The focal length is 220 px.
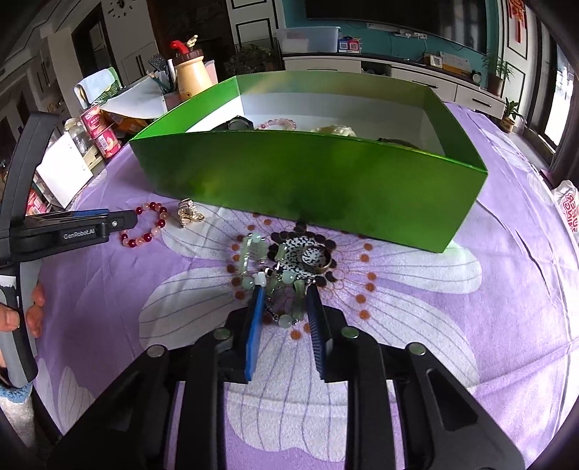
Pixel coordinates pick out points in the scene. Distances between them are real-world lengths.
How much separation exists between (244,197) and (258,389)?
0.431 feet

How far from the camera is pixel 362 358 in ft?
0.20

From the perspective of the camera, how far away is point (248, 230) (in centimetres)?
16.8

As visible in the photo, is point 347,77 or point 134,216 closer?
point 134,216

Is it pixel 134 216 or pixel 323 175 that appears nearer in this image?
pixel 323 175

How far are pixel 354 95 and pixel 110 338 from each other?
1.202 ft

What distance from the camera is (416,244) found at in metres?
0.14

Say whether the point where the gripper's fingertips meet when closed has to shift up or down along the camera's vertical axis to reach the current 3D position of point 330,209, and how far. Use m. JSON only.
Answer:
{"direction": "up", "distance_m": 0.053}

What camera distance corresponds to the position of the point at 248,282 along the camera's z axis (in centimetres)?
13.8

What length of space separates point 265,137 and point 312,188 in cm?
4.2

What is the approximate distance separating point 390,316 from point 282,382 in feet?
0.24

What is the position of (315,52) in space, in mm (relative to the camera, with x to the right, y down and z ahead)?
(222, -1415, 1288)

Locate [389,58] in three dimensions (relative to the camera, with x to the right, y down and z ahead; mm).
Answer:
(819, -1398, 1200)

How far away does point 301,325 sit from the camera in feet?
0.39

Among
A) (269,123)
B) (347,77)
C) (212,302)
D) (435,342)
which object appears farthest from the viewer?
(269,123)

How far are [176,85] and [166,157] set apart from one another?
0.33 m

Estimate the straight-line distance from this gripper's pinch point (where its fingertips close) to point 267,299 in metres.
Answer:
0.01

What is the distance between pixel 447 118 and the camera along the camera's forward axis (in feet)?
0.43

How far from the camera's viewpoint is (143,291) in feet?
0.47

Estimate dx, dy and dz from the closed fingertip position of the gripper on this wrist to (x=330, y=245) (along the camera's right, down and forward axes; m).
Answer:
(0.029, -0.029, 0.021)

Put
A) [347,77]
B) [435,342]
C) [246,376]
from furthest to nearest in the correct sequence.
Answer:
[347,77], [435,342], [246,376]

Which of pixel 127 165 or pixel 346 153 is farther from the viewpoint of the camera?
pixel 127 165

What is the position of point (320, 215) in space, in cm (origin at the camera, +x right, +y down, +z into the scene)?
(2.3, -1.4, 15.2)

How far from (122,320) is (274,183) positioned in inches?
6.12

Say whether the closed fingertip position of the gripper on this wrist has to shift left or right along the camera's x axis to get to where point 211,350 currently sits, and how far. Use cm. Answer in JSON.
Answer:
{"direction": "left", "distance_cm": 2.7}

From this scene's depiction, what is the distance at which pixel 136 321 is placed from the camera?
127mm

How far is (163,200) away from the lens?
207mm
